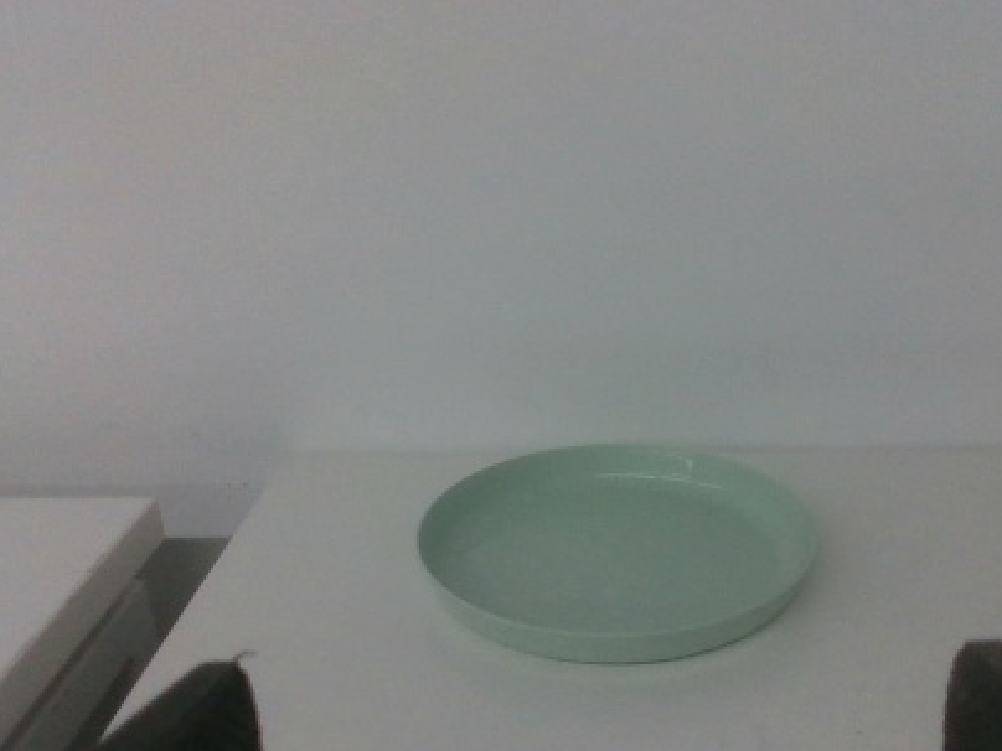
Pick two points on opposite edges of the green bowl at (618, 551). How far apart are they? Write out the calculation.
True size: about 18.2 cm
Opposite edges: (420, 553), (814, 553)
Size in the image = 814 - 420 = 394 px
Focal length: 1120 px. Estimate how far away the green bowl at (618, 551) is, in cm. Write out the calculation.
Depth = focal length * true size / size in the image = 1120 * 18.2 / 394 = 51.7 cm
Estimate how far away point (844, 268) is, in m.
0.60
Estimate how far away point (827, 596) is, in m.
0.50
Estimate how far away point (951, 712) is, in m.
0.12
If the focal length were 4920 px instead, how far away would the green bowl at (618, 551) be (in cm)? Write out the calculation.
Depth = focal length * true size / size in the image = 4920 * 18.2 / 394 = 227.3 cm
